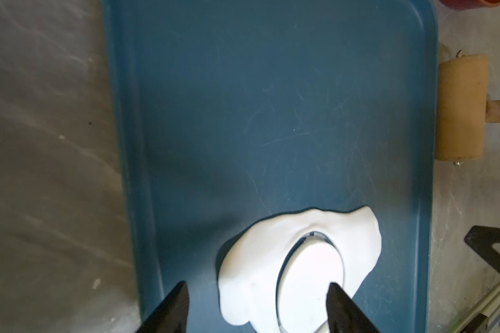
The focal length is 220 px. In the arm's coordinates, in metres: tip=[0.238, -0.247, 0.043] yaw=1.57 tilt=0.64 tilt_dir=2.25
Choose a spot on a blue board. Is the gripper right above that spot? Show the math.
Blue board: at (275, 85)
Going straight down, the gripper lands at: (226, 261)
Gap right in the image ≈ 0.033 m
Gap up in the image ≈ 0.096 m
Image right, in the arm's axes = (cos(yaw), sin(yaw)) = (cos(1.57), sin(1.57)) = (0.001, 1.000)
Image up, in the arm's axes = (-sin(yaw), cos(yaw)) = (-1.000, 0.001)
Move = gap right × image right + gap up × image up = 0.033 × (0.001, 1.000) + 0.096 × (-1.000, 0.001) = (-0.096, 0.033) m
Target = tip + move = (0.238, -0.247) + (-0.096, 0.033) = (0.142, -0.214) m
Length of the move = √((-0.096)² + 0.033²) = 0.102 m
Lined up (within 0.02 m)? 0.102 ≥ 0.02, so no
